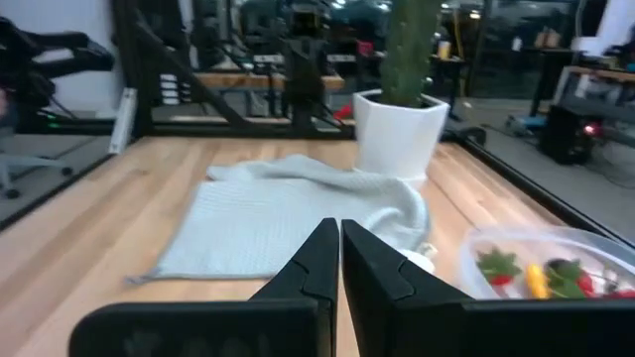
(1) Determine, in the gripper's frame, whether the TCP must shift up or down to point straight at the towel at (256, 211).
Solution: down
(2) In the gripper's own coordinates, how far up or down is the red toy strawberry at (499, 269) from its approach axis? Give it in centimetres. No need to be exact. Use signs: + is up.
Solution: -14
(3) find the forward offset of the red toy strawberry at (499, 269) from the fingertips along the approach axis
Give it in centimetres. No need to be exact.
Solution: 17
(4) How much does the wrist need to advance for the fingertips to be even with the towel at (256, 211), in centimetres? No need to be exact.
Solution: 30
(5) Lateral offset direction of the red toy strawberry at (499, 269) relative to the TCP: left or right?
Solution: right
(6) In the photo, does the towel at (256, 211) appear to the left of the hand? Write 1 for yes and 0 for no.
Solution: 1
